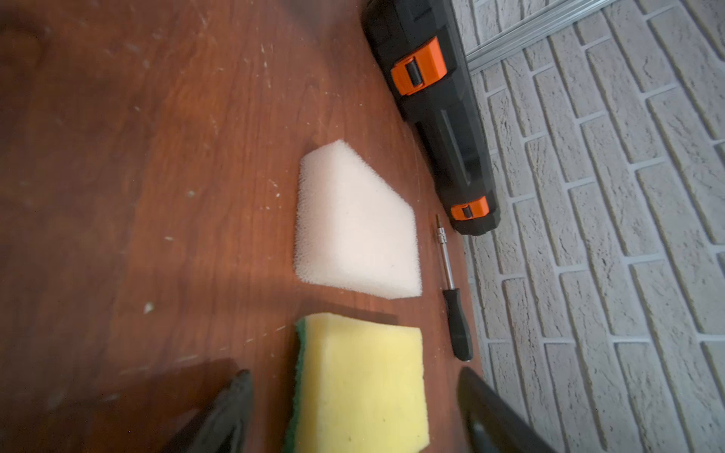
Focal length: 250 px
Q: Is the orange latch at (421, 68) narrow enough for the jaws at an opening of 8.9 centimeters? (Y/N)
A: Y
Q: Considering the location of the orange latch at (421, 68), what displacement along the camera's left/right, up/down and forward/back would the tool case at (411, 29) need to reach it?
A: 1.6 centimeters right, 2.2 centimeters down, 2.3 centimeters forward
